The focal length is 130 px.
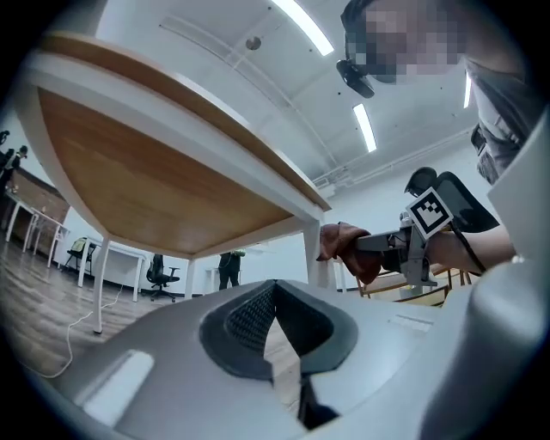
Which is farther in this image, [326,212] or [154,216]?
[326,212]

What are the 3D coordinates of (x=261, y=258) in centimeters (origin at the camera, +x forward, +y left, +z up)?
(435.0, 42.0, -142.3)

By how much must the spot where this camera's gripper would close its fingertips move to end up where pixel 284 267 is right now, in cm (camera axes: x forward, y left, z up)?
(433.2, -35.6, -175.5)

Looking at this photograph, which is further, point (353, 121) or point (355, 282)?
point (355, 282)

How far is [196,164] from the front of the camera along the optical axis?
19.7 centimetres

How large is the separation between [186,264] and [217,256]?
2.826 feet

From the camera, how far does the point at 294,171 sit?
0.736 ft

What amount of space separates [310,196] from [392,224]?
3719 millimetres

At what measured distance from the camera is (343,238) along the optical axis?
250 millimetres

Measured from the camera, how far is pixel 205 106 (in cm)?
11.6

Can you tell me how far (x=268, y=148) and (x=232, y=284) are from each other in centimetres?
304.3

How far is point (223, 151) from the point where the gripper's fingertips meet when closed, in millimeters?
152

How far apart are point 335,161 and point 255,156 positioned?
391.9cm

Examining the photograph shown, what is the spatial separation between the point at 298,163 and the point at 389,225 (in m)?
2.976

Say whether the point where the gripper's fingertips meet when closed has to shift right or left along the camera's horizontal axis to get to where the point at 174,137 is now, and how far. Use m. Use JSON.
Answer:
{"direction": "left", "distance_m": 0.111}

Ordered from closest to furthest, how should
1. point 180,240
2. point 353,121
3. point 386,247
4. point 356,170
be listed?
point 386,247
point 180,240
point 353,121
point 356,170

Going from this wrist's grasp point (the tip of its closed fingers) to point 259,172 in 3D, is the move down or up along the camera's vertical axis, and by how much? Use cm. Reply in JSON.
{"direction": "up", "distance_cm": 11.9}

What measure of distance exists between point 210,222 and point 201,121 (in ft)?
1.107

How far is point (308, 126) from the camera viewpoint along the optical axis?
2578 millimetres

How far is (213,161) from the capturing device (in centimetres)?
13.9

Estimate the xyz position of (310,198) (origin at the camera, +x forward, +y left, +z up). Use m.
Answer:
(0.300, -0.088, 0.046)

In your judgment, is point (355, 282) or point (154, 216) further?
point (355, 282)

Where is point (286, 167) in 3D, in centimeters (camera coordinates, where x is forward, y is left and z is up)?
(21.5, -2.2, 8.6)

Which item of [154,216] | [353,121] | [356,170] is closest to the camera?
[154,216]

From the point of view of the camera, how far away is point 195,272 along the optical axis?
2713 millimetres

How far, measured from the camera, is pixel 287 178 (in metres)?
0.238

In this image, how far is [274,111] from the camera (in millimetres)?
2170
